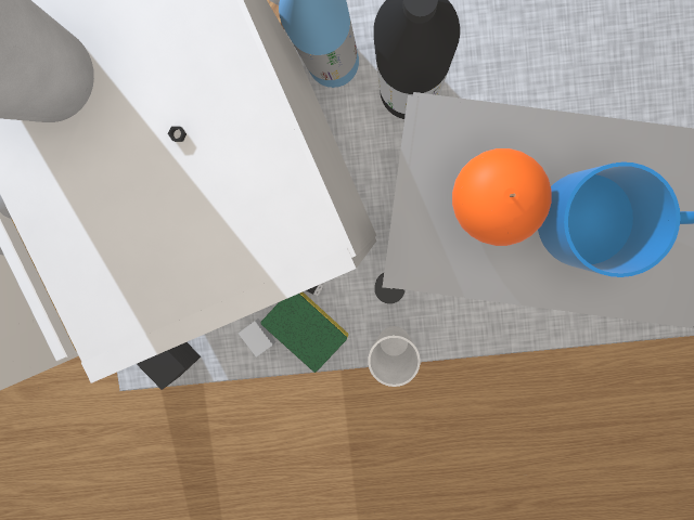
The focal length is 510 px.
So how far away from us is the mug at 614,219 in this picture?
a: 44.6 cm b: 71.1 cm c: 113.4 cm
Answer: a
Give me the depth of the bottle at 413,49.
a: 25.1 cm b: 48.6 cm
Answer: b
Depth of the block at 257,338 from the viewer?
a: 114.6 cm b: 77.5 cm
Answer: b
Length of the straight line joining the bottle at 413,49 and the mug at 614,219?
a: 24.5 cm b: 40.7 cm
Answer: a
Where along the depth axis is the sponge at 305,329, counting from the camera?
a: 22.4 cm b: 75.8 cm c: 41.2 cm d: 139.5 cm
Answer: b
